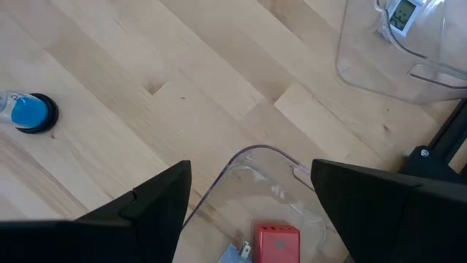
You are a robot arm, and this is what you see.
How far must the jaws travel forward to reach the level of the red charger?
I'd say 3.8 inches.
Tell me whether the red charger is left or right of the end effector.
Right for the red charger.
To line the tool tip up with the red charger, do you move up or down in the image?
The answer is down.
